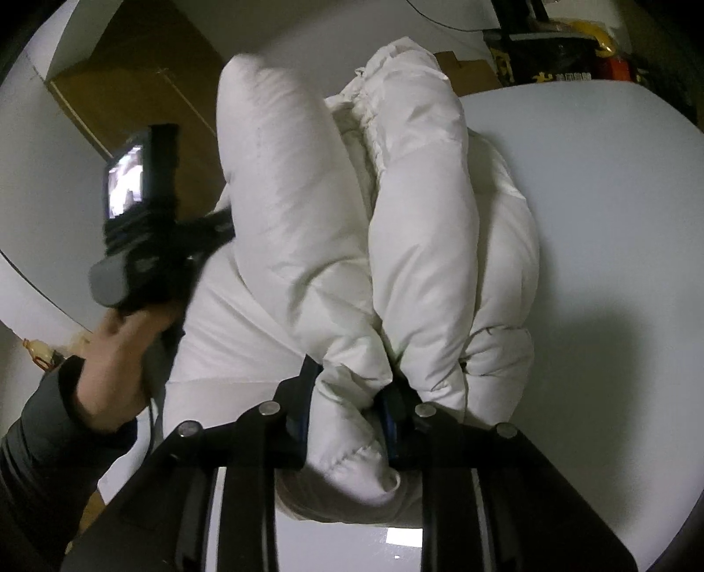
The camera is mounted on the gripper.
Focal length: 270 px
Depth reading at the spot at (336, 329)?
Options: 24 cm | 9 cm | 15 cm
9 cm
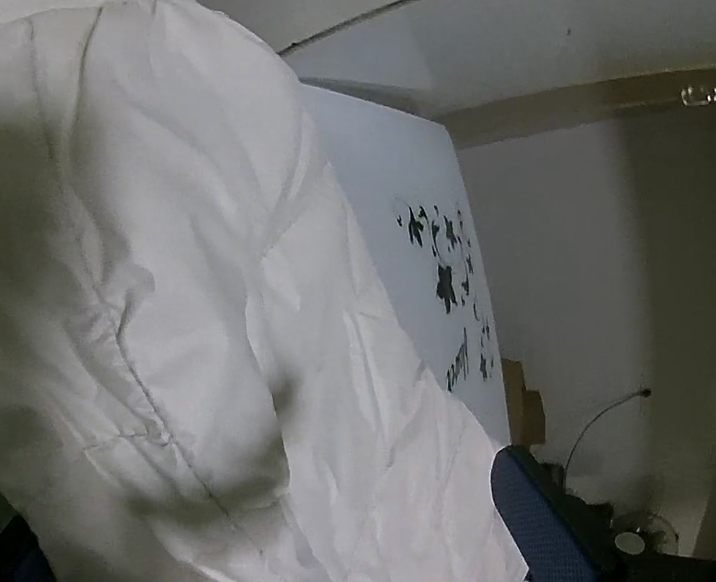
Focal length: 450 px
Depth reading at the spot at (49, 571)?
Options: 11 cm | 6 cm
6 cm
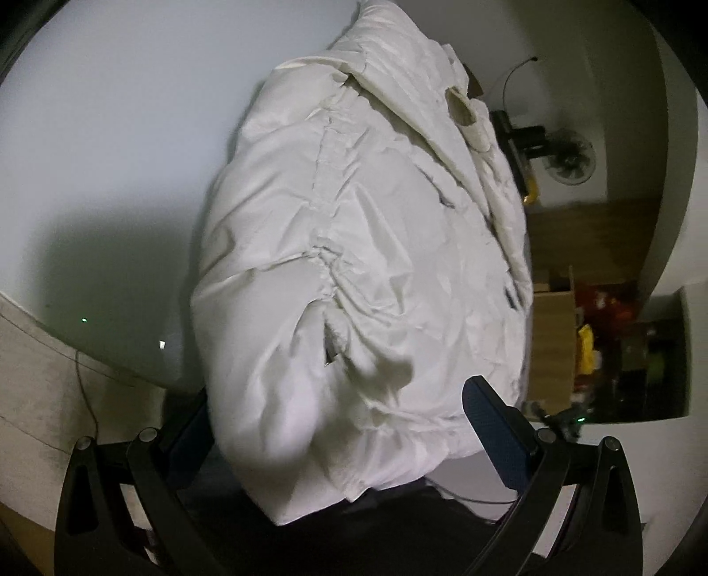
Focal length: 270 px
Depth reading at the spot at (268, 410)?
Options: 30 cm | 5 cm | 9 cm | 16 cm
9 cm
